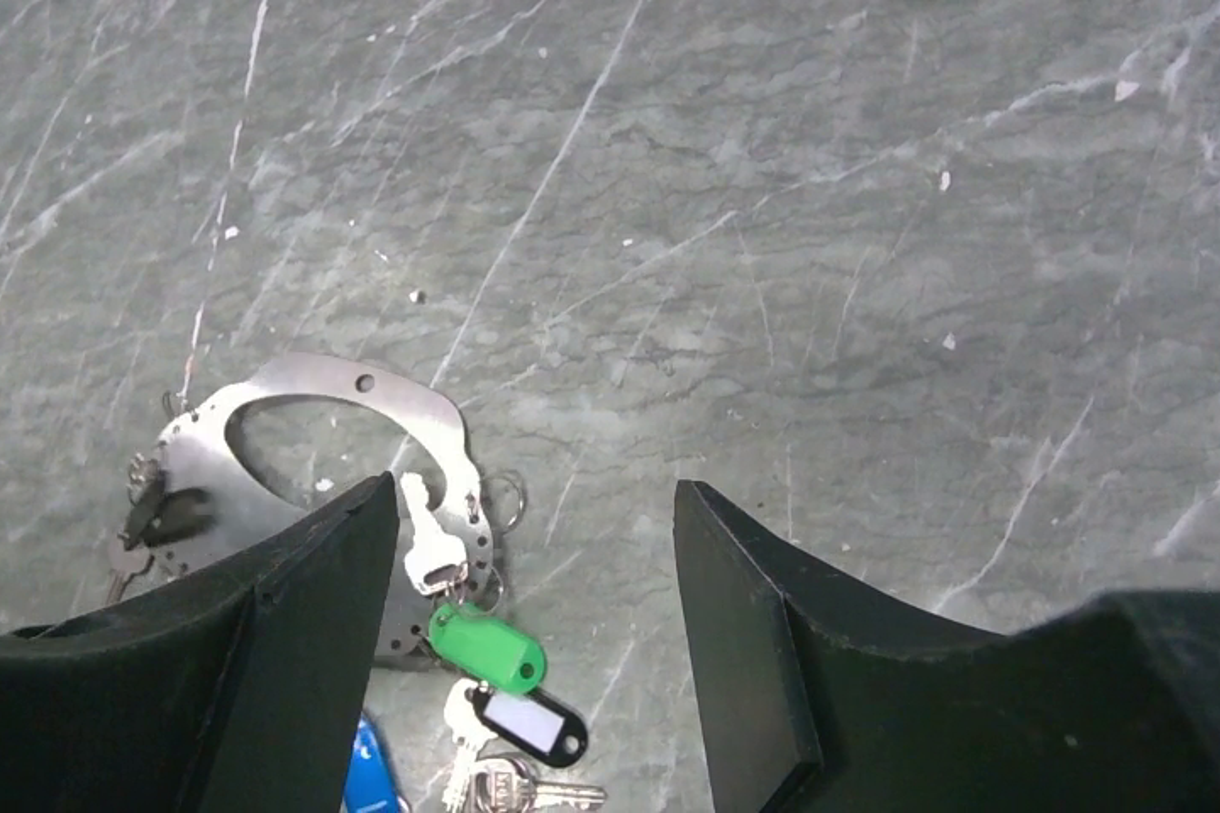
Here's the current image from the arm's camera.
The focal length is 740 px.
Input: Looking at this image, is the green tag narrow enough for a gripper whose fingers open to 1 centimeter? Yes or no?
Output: No
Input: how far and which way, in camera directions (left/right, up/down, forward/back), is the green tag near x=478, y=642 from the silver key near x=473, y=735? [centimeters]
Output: right by 0.3, up by 4.1, back by 1.0
